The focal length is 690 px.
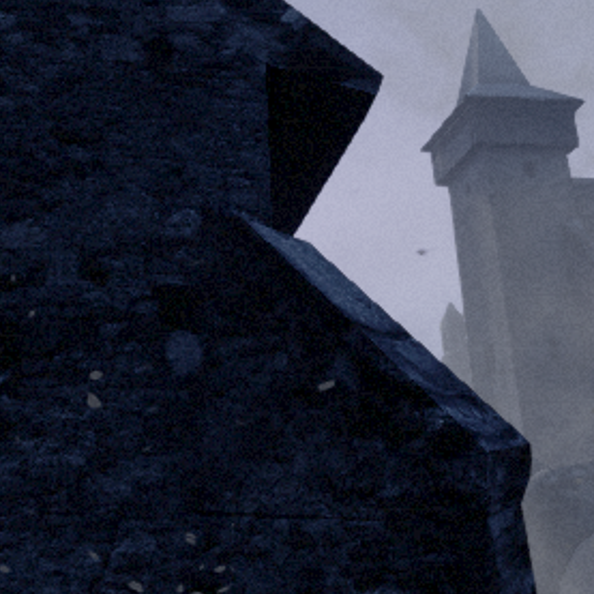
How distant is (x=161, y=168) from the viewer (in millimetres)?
3788

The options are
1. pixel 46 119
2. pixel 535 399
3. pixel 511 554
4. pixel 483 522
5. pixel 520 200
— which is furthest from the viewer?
pixel 520 200

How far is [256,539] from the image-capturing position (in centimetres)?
330

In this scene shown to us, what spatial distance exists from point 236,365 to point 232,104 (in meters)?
1.53

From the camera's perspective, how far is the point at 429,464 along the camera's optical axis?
287cm

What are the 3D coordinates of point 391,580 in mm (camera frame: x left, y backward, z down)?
(-395, -2939, 1130)

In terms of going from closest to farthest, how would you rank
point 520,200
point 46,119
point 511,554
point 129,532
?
1. point 511,554
2. point 129,532
3. point 46,119
4. point 520,200

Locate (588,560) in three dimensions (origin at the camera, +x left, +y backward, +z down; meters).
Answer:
(-8.16, -19.67, 7.18)

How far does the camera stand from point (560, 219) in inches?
862

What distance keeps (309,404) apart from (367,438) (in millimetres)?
325

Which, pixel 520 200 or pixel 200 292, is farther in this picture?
pixel 520 200

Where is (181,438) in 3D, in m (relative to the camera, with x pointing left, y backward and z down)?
(0.56, -3.54, 0.67)

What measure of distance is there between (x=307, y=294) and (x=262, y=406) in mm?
567

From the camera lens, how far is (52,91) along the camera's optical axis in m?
3.79

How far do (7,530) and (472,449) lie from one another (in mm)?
2156

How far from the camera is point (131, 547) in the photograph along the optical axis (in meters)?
3.43

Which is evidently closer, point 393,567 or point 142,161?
point 393,567

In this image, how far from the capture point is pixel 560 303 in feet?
69.7

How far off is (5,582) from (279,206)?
3847 millimetres

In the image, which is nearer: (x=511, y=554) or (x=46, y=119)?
(x=511, y=554)

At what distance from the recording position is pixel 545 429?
2030cm

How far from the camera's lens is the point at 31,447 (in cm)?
345

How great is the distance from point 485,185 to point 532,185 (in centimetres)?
160
